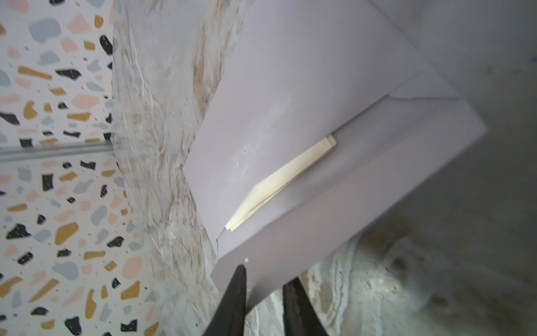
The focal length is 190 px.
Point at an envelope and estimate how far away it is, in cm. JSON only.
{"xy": [290, 87], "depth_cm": 10.8}
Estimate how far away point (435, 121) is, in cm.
6.7
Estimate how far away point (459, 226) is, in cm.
6.8
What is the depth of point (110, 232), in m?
0.614
